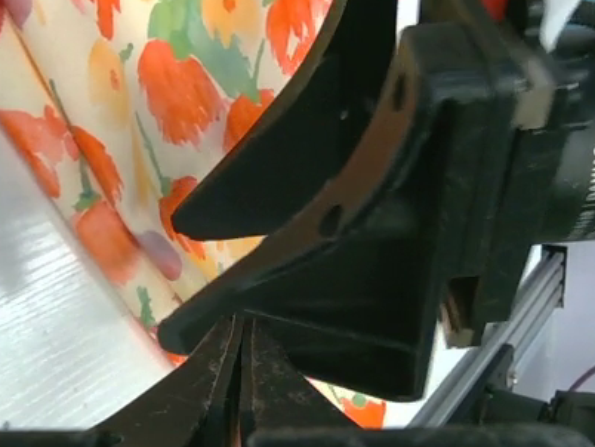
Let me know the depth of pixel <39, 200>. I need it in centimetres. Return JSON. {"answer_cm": 19.0}
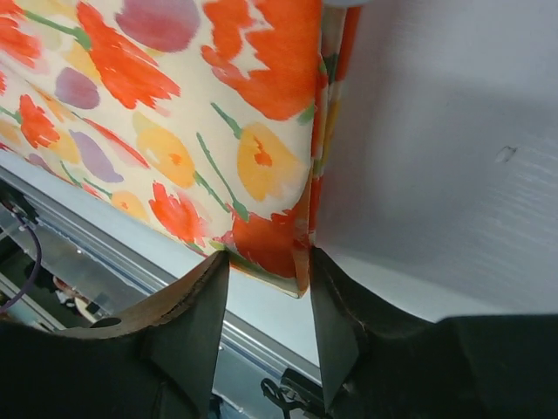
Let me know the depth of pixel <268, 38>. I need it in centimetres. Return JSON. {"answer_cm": 7.7}
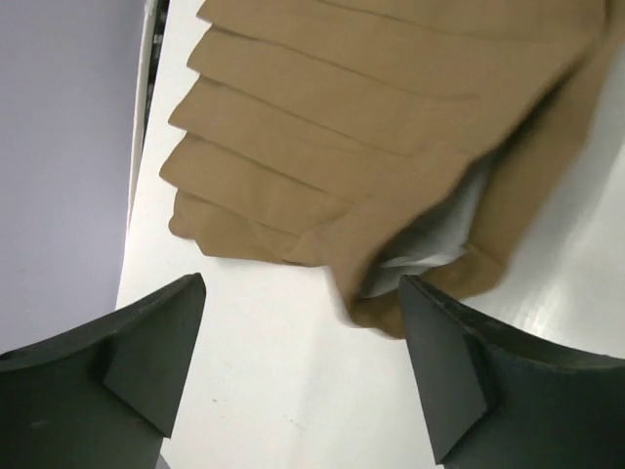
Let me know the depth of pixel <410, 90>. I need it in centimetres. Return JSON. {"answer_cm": 28.3}
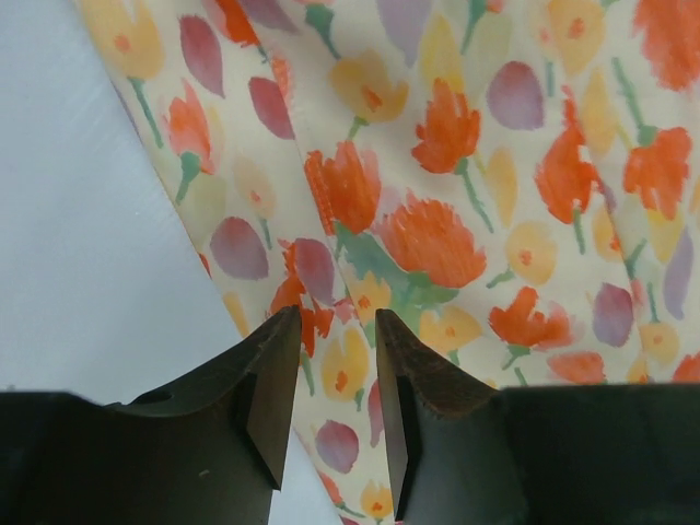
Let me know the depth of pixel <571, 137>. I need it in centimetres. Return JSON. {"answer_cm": 16.3}
